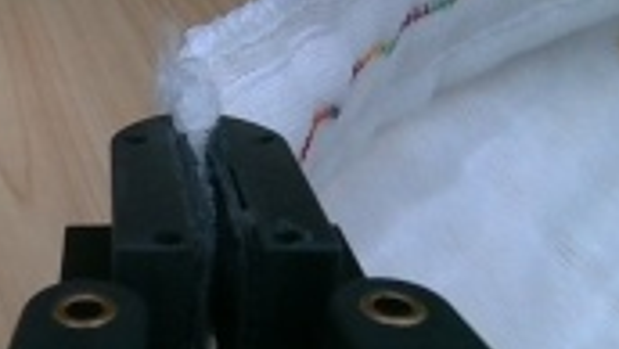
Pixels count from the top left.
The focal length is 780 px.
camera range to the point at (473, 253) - 22.2 centimeters
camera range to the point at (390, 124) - 22.7 centimeters
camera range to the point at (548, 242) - 23.1 centimeters
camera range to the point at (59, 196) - 19.2 centimeters
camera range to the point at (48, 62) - 21.2 centimeters
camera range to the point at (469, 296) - 21.5 centimeters
